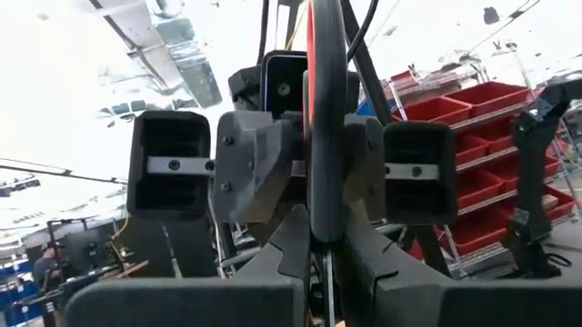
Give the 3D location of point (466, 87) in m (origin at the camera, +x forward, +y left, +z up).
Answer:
(3.259, -1.924, 0.882)

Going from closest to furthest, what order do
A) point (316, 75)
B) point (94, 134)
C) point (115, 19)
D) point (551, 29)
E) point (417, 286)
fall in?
1. point (417, 286)
2. point (316, 75)
3. point (115, 19)
4. point (551, 29)
5. point (94, 134)

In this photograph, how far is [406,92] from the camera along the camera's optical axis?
127.38 inches

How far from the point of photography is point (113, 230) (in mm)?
3979

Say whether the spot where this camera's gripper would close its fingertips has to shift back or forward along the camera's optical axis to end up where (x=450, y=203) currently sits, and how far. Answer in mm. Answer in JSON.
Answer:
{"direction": "forward", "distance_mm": 65}

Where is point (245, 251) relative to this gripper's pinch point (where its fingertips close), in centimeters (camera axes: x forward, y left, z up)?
(106.1, 19.9, -31.8)

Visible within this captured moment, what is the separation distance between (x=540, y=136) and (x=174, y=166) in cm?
78.5

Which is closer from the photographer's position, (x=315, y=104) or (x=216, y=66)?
(x=315, y=104)

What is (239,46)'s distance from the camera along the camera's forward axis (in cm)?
328.4

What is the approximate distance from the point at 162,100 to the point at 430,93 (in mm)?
3213

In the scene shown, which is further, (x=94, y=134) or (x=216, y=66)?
(x=94, y=134)

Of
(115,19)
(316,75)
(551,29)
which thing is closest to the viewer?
(316,75)

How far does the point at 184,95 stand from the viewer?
371.3 cm

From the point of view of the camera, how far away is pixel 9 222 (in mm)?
3607

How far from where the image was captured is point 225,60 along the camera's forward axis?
11.098 ft

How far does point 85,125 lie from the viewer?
3640 mm

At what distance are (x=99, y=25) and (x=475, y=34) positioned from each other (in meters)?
3.962

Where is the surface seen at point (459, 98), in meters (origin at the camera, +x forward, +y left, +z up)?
(3.135, -1.781, 0.730)

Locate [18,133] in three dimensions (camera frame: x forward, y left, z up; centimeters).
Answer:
(336.7, 317.8, 38.8)

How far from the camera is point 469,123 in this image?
2712 millimetres

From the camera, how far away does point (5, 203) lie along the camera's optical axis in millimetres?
3609

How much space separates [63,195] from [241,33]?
10.406 feet

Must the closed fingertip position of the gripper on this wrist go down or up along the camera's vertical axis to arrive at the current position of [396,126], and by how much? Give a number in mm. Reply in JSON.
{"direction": "up", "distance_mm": 43}

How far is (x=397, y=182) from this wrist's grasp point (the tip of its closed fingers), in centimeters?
8.8

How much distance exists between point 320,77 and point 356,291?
59mm

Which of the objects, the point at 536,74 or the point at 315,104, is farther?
the point at 536,74

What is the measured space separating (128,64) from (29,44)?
0.805 metres
